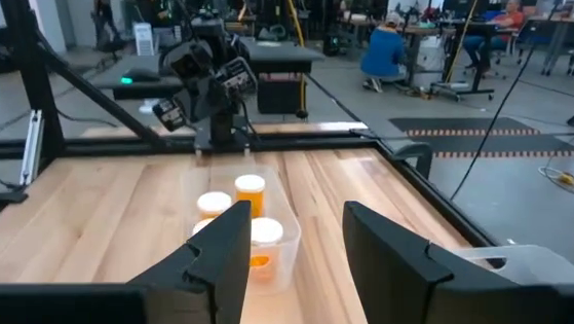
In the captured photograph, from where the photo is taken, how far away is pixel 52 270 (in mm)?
393

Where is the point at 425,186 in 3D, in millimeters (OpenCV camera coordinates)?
(251, 45, 619)

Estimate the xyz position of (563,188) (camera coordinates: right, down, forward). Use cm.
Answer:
(187.5, 18.1, 234.9)

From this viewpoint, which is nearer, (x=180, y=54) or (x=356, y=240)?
(x=356, y=240)

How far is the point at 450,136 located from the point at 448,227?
285.3 cm

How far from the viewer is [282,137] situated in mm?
807

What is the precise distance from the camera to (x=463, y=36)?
3.959 metres

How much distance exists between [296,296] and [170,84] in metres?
0.823

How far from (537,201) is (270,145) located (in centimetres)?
218.9

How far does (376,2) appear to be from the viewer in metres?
4.414

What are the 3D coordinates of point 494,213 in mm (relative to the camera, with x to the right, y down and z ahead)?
(1225, 303, 2030)

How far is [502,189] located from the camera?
7.506ft

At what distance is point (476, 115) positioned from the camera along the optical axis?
3.673 metres

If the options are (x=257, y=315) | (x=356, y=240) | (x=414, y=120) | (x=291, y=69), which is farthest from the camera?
(x=414, y=120)

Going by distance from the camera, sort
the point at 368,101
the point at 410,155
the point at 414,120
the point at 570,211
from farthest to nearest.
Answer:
the point at 368,101 > the point at 414,120 > the point at 570,211 > the point at 410,155

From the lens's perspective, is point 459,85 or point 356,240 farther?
point 459,85

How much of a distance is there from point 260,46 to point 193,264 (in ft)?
4.385

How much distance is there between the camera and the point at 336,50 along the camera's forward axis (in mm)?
4859

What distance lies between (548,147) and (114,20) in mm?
5083

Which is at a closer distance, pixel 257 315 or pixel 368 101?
pixel 257 315

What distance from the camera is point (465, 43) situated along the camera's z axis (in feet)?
13.466

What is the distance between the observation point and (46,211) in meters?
0.503

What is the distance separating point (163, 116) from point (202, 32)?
158 millimetres
